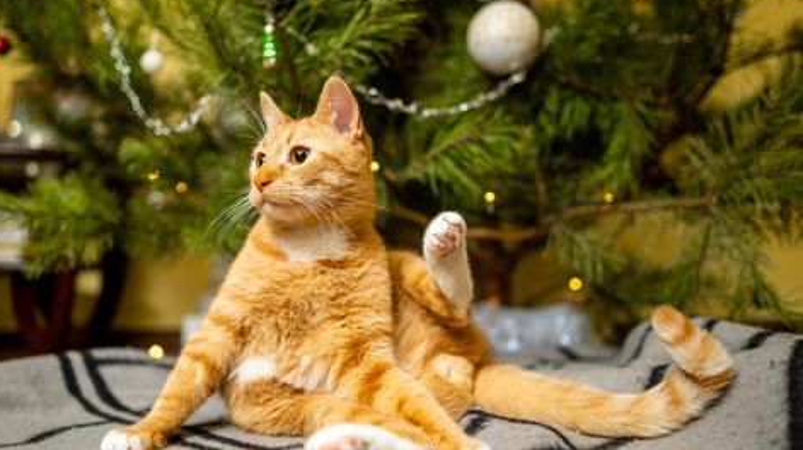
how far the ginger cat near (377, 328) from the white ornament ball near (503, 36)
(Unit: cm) 33.8
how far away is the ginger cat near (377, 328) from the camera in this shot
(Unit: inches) 25.1
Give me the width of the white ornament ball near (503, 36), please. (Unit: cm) 7.9
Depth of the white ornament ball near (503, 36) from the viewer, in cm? 76.2
